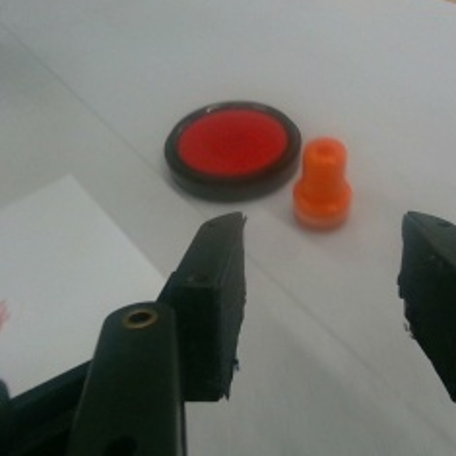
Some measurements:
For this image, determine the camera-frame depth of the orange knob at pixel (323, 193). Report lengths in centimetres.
Approximately 18.2 cm.
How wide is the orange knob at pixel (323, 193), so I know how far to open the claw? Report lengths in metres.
I'd put it at 0.021 m.
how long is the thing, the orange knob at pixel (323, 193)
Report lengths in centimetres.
Looks like 3.9 cm.
